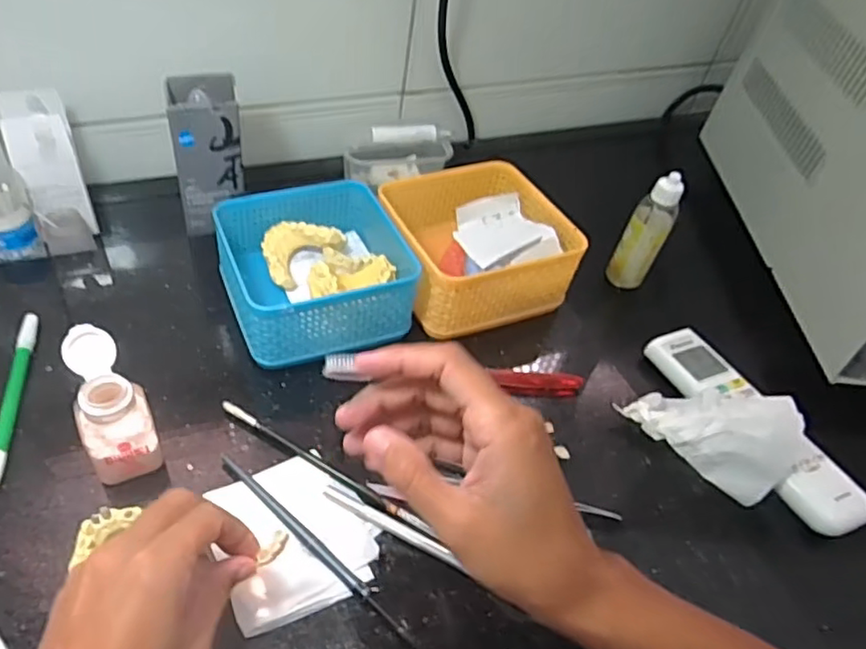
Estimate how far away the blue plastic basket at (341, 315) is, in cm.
49.4
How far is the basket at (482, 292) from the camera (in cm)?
52.0
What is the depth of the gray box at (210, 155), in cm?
54.3
